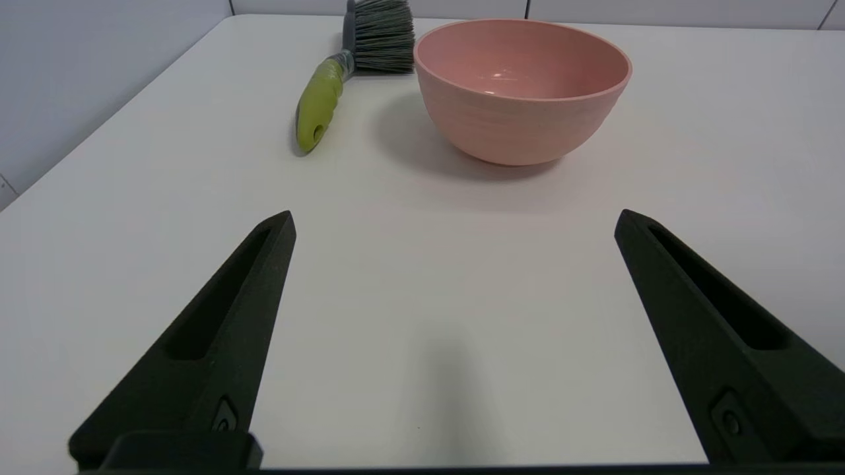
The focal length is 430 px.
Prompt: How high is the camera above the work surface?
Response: The camera is at 0.180 metres.

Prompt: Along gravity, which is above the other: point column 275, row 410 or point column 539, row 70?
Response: Point column 539, row 70 is higher.

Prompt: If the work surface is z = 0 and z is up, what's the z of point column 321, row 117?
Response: Its height is 0.019 metres.

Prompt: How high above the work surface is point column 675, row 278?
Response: It's 0.111 metres up.

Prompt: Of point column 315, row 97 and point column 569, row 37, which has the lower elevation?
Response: It's point column 315, row 97.

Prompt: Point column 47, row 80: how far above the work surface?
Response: Its height is 0.045 metres.

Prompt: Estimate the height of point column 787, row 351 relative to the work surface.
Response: It's 0.116 metres up.

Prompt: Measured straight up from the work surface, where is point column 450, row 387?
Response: It's 0.000 metres up.

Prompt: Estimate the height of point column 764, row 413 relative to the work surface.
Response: It's 0.113 metres up.

